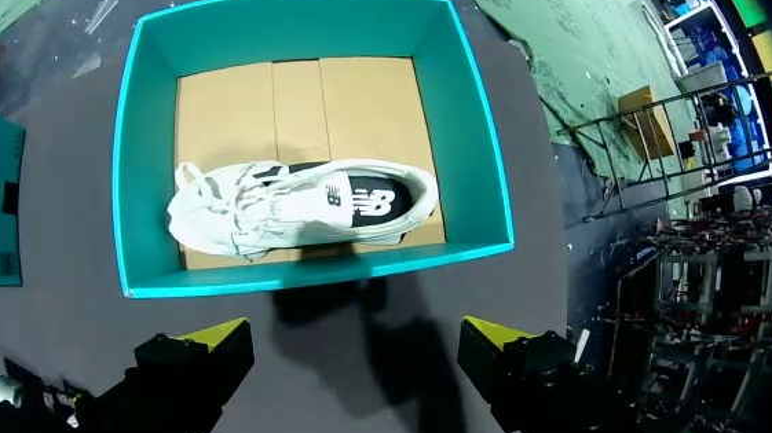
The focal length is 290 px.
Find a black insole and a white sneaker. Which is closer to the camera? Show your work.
Black insole: at (381, 198), depth ≈ 32.4 cm
White sneaker: at (244, 211), depth ≈ 26.1 cm
Depths: 26.1 < 32.4
Closer: white sneaker
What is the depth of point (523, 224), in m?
0.427
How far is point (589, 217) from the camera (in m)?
1.407
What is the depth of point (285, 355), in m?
0.343
